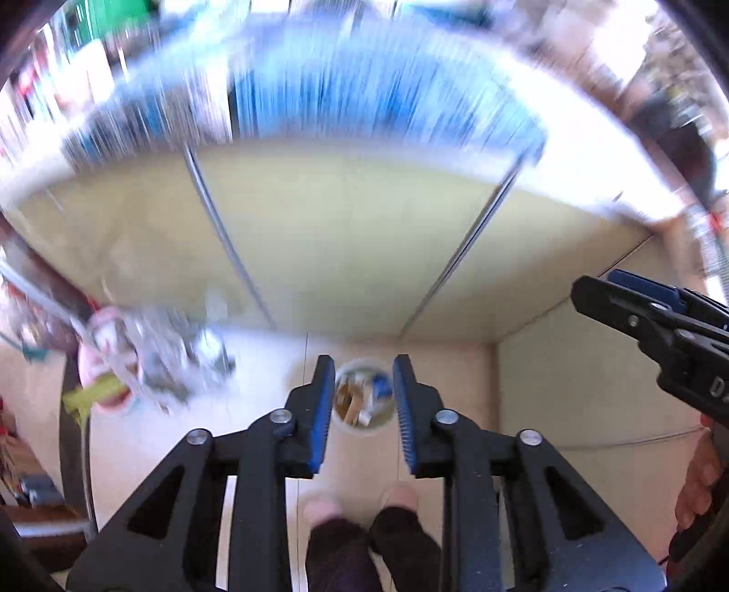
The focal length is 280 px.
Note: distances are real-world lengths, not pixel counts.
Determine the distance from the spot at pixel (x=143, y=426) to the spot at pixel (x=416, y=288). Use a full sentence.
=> Measured in 3D, the distance from the spot at pixel (x=143, y=426) to the spot at pixel (x=416, y=288) is 946 millimeters.
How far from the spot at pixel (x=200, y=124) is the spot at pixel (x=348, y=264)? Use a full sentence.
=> A string stretched from the spot at pixel (x=348, y=264) to the spot at pixel (x=200, y=124) would measure 305 millimeters.
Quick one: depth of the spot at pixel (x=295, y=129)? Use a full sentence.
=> From the look of it, the spot at pixel (x=295, y=129) is 201 millimeters from the camera.
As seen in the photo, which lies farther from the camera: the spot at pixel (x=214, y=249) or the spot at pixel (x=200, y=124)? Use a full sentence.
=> Between the spot at pixel (x=214, y=249) and the spot at pixel (x=200, y=124), the one lying at greater depth is the spot at pixel (x=214, y=249).
